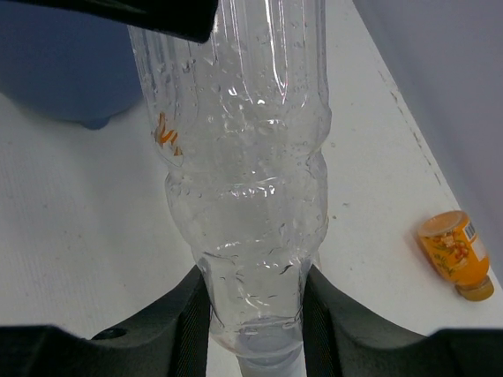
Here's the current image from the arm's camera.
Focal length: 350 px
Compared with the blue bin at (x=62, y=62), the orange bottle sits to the right in the photo.
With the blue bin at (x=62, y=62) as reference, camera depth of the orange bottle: farther.
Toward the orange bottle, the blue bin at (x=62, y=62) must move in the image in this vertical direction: down.
